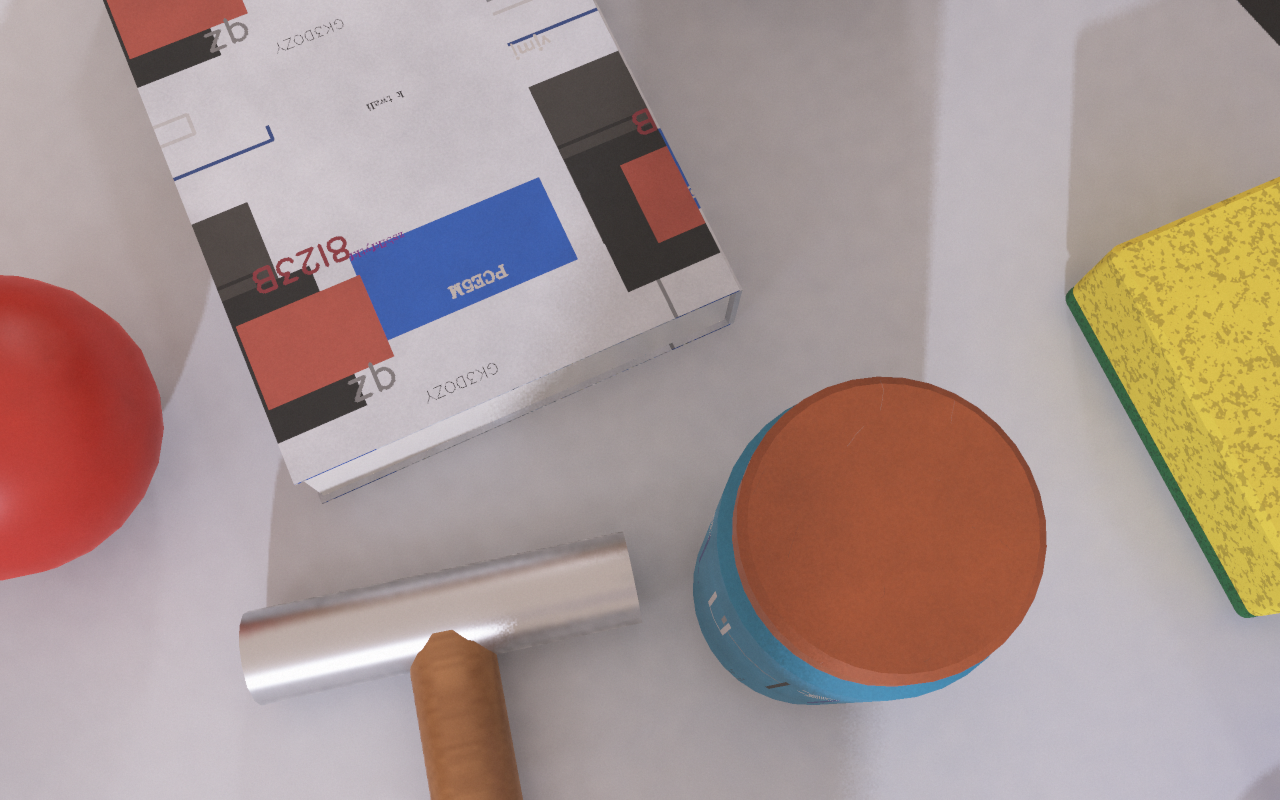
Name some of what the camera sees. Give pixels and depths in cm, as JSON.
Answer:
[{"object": "jar", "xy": [870, 546], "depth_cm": 23.7}]

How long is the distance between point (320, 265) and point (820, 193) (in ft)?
0.527

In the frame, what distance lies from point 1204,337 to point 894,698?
0.163 metres

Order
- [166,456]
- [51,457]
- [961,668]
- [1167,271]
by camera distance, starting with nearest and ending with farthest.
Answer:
[961,668], [51,457], [1167,271], [166,456]

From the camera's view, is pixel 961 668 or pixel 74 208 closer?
pixel 961 668

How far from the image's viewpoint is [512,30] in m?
0.376

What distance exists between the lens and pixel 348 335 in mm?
351

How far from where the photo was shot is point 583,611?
34.0 centimetres

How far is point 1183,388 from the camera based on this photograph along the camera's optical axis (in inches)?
13.46

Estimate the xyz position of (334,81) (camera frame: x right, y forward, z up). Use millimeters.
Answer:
(-93, 371, 97)

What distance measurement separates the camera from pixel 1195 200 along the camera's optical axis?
398 millimetres

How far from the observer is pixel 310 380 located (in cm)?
34.8

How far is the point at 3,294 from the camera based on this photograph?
31.8 centimetres

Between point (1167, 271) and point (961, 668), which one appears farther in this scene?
point (1167, 271)

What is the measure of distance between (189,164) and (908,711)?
268 millimetres

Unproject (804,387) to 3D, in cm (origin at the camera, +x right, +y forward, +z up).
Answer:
(5.2, 38.1, 0.4)

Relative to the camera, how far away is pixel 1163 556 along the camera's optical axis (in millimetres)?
369

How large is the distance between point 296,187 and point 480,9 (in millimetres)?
80
